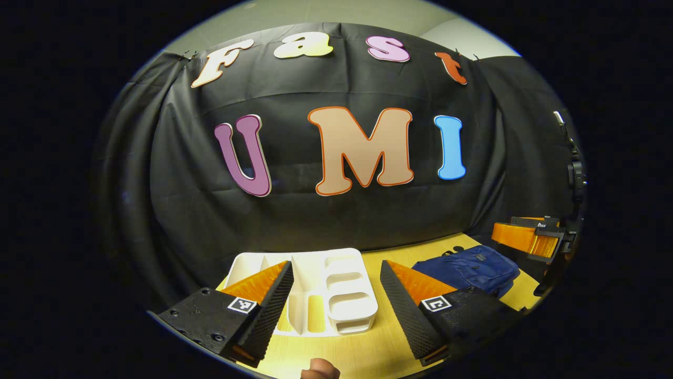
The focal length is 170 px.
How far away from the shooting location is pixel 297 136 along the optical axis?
0.415 metres

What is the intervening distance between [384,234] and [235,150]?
22.21 inches

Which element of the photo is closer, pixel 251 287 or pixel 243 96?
pixel 251 287

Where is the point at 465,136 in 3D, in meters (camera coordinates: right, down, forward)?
(0.445, -0.217, 0.422)

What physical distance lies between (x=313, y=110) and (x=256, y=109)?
16.7 centimetres

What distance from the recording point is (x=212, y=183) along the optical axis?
1.494ft

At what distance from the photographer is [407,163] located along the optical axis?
17.52 inches

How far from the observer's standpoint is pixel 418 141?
42.0 centimetres

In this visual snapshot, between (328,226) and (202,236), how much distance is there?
1.526ft

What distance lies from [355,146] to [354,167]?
0.063 meters

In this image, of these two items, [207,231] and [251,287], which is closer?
[251,287]

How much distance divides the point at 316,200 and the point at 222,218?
34.9 centimetres

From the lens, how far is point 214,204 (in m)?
0.469

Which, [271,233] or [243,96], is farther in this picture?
[271,233]

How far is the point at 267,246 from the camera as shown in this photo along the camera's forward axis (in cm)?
53.4

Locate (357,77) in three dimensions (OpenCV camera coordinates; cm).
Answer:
(6.1, -36.3, 36.8)

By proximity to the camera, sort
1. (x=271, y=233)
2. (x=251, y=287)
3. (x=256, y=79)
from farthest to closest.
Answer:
(x=271, y=233)
(x=256, y=79)
(x=251, y=287)

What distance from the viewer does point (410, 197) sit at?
490 millimetres

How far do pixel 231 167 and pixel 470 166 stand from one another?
0.814 m

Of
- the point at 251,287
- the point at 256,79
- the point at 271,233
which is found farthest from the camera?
the point at 271,233

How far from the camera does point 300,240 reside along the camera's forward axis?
0.530m

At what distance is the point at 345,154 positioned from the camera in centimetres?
42.9

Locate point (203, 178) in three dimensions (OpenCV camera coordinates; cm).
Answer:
(-45.4, -5.2, 44.4)
